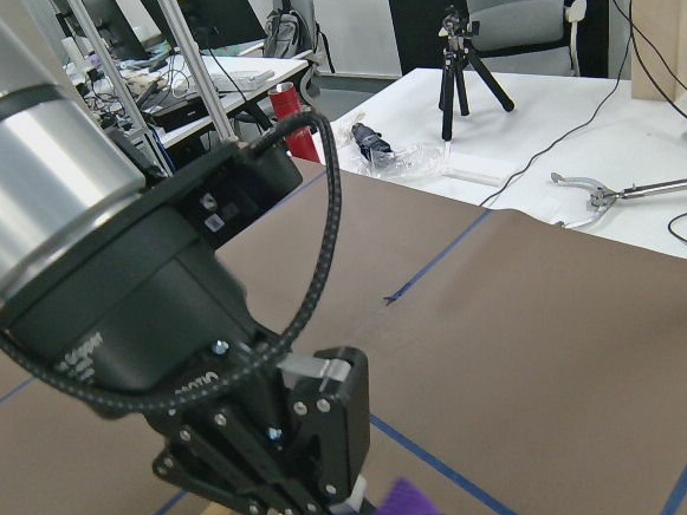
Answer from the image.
* **the spot at (446,230) or the spot at (460,193) nearer camera:** the spot at (446,230)
* **dist the spot at (122,170) to the spot at (460,193):** 96.2 centimeters
* **depth order the spot at (122,170) vs the spot at (639,289) - farther:** the spot at (639,289)
* **farther from camera (the spot at (393,175) vs the spot at (582,499)):** the spot at (393,175)
* **depth of the spot at (501,284):** 74.0 centimeters
